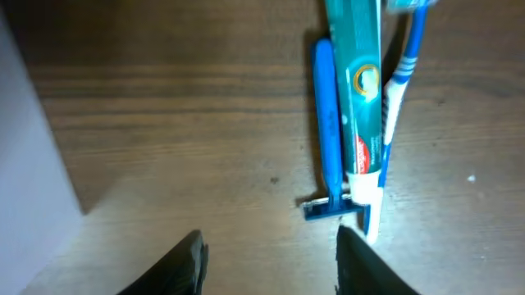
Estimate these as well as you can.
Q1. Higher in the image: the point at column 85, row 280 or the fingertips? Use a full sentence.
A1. In the image, the fingertips appear higher than the point at column 85, row 280.

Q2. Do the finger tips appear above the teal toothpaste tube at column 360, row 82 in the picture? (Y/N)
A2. N.

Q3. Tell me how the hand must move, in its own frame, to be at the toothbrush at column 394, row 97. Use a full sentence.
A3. Using the gripper's own axes, the move from the fingertips to the toothbrush at column 394, row 97 is 77 millimeters to the right, 34 millimeters up and 78 millimeters forward.

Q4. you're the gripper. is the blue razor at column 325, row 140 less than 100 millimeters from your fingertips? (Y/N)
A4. Y.

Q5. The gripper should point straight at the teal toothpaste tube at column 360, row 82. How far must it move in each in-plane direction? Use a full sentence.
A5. You point straight at the teal toothpaste tube at column 360, row 82 after moving 53 millimeters to the right and 44 millimeters up.

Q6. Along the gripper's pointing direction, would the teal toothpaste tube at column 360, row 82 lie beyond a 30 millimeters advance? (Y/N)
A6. Y.

